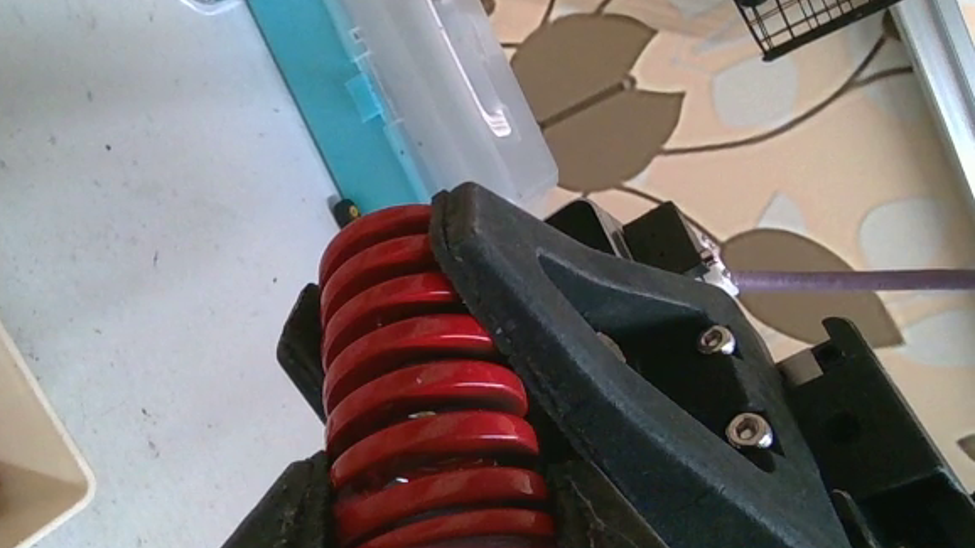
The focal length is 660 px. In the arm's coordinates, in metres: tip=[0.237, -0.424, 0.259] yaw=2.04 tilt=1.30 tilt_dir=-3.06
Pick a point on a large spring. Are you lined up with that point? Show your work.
Large spring: pixel (422, 395)
Going straight down, the gripper lands at: (450, 498)
Offset right in the picture ≈ -0.017 m
Offset up in the picture ≈ 0.008 m
Picture right, in the arm's axes = (cos(yaw), sin(yaw)) = (cos(2.04), sin(2.04)) = (-0.452, 0.892)
Picture up, in the arm's axes = (-sin(yaw), cos(yaw)) = (-0.892, -0.452)
Move = offset right * picture right + offset up * picture up = -0.017 * (-0.452, 0.892) + 0.008 * (-0.892, -0.452) = (0.001, -0.019) m
New position = tip + move = (0.237, -0.424) + (0.001, -0.019) = (0.238, -0.443) m
Distance to move = sqrt(0.001^2 + (-0.019)^2) = 0.019 m
Lined up (within 0.02 m)? 0.019 < 0.02, so yes
